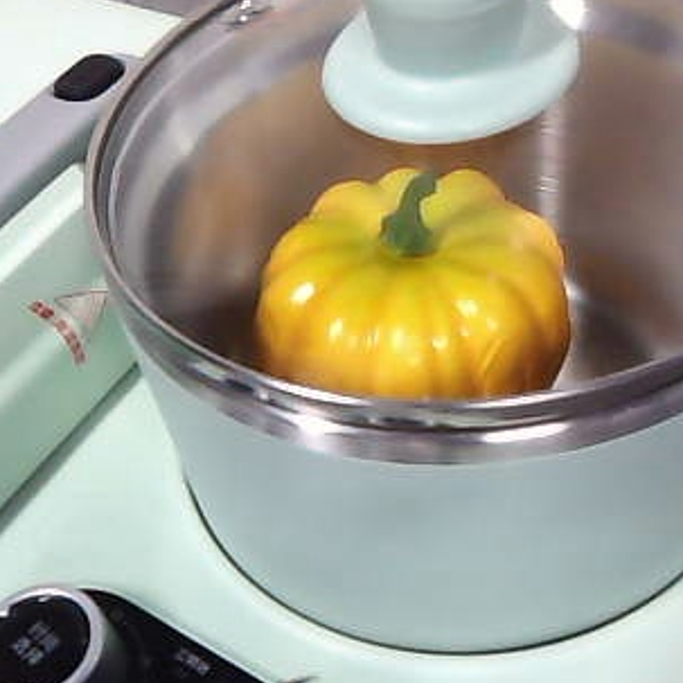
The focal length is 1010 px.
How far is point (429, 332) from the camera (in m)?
0.235
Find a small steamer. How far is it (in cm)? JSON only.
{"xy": [460, 526], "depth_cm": 19.7}
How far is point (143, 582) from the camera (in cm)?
26.8
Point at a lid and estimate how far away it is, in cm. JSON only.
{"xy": [483, 75], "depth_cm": 19.1}
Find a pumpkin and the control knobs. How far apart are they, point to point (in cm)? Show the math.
Pumpkin: at (415, 287), depth ~ 23.9 cm
Control knobs: at (50, 661), depth ~ 23.5 cm
Difference across the image ~ 12.2 cm
Depth difference = 23.9 - 23.5 = 0.4 cm
Distance = sqrt(difference across the image**2 + depth difference**2) = sqrt(12.2**2 + 0.4**2) = 12.2 cm
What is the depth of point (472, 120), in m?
0.191
